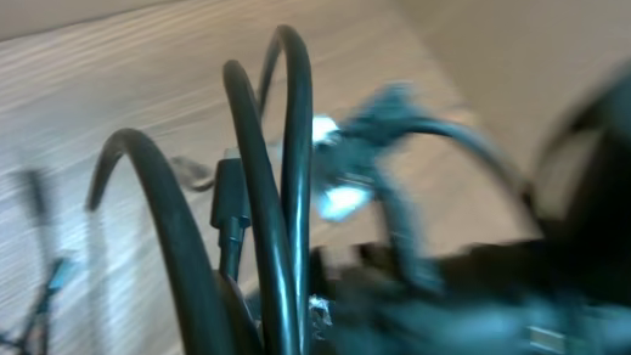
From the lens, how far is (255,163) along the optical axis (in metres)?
0.081

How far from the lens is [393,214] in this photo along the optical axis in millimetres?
151

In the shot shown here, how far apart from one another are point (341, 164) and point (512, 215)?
2.549 ft

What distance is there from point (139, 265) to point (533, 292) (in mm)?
379

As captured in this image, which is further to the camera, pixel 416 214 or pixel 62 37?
pixel 416 214

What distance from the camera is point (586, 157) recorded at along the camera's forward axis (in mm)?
122

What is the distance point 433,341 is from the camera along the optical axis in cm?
13.9

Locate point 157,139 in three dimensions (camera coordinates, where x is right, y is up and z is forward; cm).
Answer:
(-19.3, 4.6, 47.3)

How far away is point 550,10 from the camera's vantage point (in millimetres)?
726

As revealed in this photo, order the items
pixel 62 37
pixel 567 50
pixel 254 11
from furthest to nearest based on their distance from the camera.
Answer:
pixel 567 50 → pixel 254 11 → pixel 62 37

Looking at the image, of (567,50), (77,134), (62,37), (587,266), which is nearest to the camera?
(587,266)

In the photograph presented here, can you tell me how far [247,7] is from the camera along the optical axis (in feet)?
2.095

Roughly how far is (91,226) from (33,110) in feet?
0.471

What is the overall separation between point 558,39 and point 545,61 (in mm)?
42

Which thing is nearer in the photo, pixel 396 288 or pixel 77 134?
pixel 396 288

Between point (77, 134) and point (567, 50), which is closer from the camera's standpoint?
point (77, 134)

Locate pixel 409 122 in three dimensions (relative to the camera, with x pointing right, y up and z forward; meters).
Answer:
(0.034, 0.020, 0.147)

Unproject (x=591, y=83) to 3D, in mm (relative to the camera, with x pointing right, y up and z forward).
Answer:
(496, 169, 732)

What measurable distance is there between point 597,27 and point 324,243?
599 mm

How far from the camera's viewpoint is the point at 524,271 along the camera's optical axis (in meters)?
0.151

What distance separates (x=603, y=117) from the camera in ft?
0.372

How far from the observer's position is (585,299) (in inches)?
5.67

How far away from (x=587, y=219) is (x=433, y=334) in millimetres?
63
